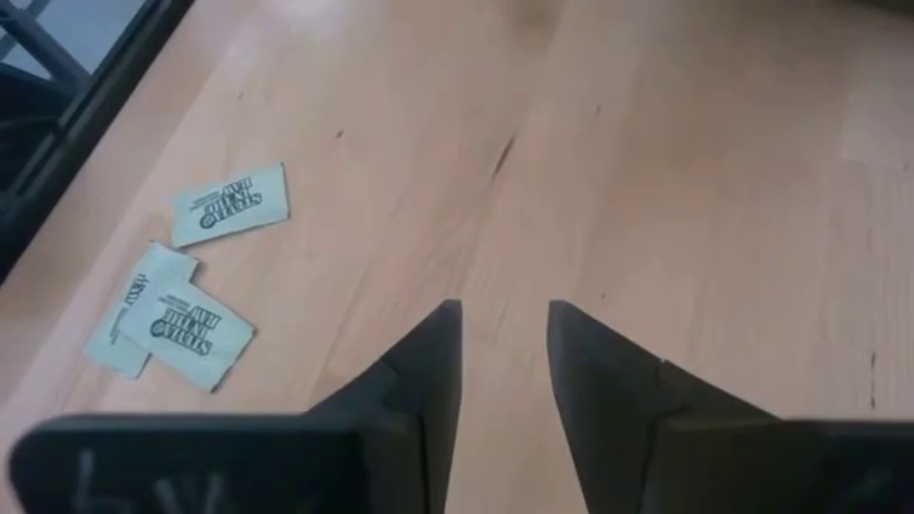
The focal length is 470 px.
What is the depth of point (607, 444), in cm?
7.4
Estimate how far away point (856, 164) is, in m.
0.206
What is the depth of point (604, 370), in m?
0.074
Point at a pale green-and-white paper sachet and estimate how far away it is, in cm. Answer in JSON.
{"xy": [239, 204], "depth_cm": 23.8}
